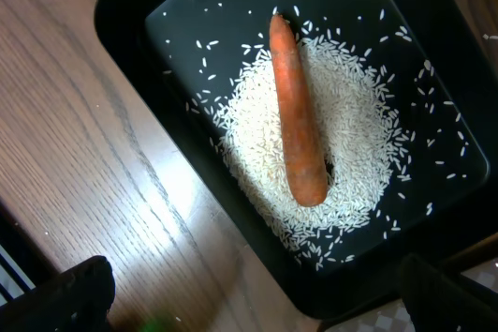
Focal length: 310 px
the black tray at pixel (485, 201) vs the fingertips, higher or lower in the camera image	higher
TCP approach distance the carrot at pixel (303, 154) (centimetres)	12
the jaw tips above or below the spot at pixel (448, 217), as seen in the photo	below
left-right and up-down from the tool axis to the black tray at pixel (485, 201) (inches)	right 7 / down 2
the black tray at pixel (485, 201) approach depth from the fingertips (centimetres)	12
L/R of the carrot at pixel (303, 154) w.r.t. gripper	right
